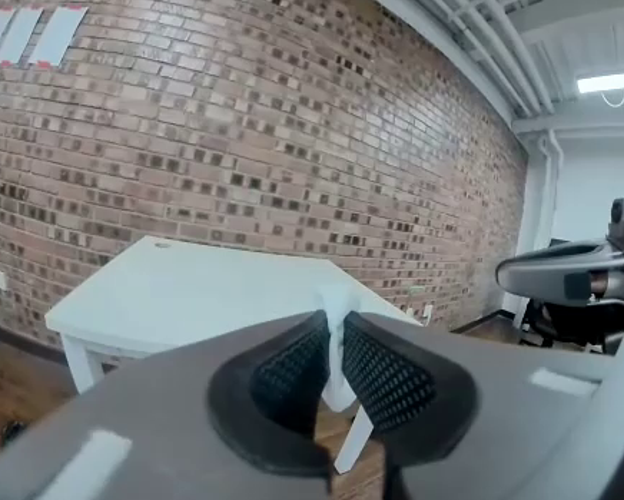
Compared with point [457, 281], is point [335, 175] closer to the camera? True or false?
=> True
Depth to point [140, 179], please.
=> 688 millimetres
Which is more close to camera, point [268, 357] or point [477, 66]?
=> Point [268, 357]
What's the depth to point [344, 149]?
=> 965 millimetres
What's the depth to point [435, 305]?
=> 1599 millimetres
distance from point [457, 281] to point [335, 175]?
=> 1490 millimetres
Based on this photo, what's the distance between point [268, 357] and point [140, 179]?
=> 933 millimetres
